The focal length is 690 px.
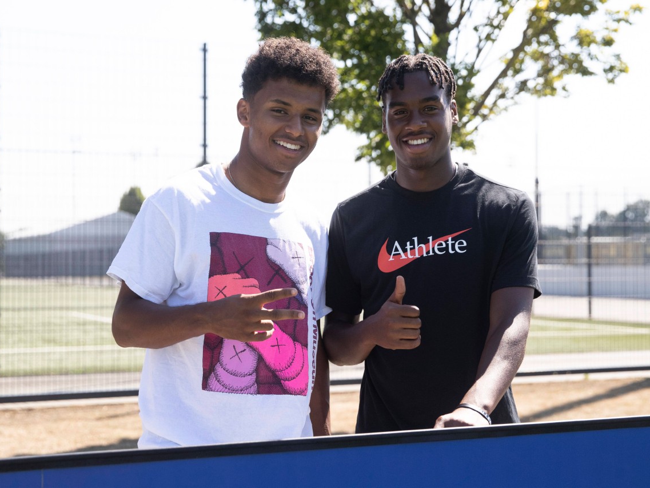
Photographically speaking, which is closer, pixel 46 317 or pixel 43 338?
pixel 46 317

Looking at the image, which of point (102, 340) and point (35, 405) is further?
point (102, 340)

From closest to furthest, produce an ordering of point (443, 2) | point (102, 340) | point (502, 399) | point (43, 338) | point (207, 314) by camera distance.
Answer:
point (207, 314), point (502, 399), point (443, 2), point (43, 338), point (102, 340)

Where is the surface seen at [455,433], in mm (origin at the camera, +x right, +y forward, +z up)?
(241, 1275, -349)

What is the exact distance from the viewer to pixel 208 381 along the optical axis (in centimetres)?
191

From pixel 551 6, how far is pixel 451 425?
6.24 meters

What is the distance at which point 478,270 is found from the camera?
6.96 feet

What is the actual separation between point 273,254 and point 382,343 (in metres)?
0.42

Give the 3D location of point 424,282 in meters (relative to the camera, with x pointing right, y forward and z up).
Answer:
(0.31, 2.15, -0.12)

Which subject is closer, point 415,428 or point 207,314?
point 207,314

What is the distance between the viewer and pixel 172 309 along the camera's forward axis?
1.84 metres

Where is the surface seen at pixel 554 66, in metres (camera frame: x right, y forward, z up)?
(2.46, 7.39, 1.90)

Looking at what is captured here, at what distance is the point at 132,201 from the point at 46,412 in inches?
93.3

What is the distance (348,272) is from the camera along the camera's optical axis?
92.8 inches

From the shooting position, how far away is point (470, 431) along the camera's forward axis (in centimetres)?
128

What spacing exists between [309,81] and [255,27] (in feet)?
16.7

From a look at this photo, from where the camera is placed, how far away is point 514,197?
85.5 inches

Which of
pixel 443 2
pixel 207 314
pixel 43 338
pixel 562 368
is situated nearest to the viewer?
pixel 207 314

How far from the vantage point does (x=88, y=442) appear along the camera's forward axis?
6.04 m

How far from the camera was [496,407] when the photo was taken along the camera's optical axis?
2.16 m

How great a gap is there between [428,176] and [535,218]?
1.19 ft

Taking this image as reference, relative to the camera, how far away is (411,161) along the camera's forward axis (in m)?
2.21

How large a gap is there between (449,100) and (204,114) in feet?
17.9
